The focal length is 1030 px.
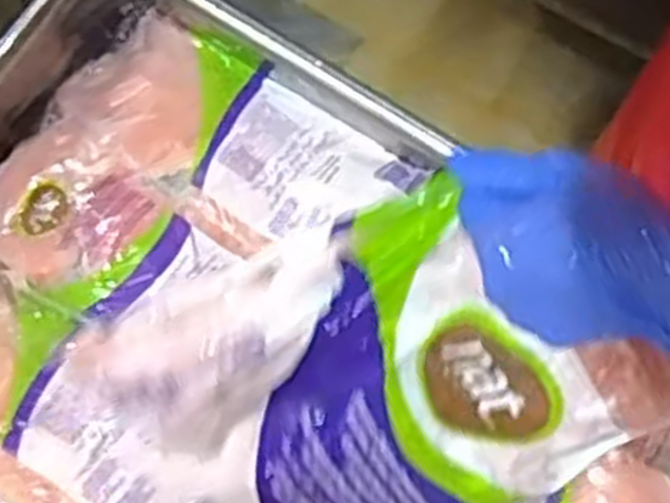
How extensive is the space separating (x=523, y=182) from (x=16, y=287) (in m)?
0.410

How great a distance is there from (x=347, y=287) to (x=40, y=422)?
282 millimetres

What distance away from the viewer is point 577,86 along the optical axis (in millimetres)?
1411

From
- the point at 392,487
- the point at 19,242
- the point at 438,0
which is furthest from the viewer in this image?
the point at 438,0

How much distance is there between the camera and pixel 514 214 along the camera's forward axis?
47.2 cm

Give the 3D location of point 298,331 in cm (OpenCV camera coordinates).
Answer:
(-2.0, 4.3, 55.4)

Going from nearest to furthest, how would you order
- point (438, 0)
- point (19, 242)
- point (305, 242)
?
point (305, 242), point (19, 242), point (438, 0)

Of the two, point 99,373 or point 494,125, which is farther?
point 494,125

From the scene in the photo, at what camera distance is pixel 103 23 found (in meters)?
0.804

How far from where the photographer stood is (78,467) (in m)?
0.696

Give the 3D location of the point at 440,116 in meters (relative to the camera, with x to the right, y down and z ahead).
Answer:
(0.142, -0.182, 1.387)

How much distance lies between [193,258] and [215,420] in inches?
7.03

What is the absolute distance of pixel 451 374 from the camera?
0.574m

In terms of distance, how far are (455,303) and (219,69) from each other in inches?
12.86

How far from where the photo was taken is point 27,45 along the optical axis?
0.738 metres

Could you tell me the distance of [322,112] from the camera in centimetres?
76.7

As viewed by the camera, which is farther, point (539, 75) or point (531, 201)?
point (539, 75)

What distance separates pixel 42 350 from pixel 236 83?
24.2cm

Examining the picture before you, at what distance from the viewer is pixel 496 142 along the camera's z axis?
54.46 inches

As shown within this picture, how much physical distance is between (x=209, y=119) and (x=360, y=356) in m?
0.277

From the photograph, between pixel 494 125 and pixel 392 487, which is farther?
pixel 494 125

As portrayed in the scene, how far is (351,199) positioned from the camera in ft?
2.417

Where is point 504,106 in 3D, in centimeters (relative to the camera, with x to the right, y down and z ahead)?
(23.2, -19.8, 140.1)
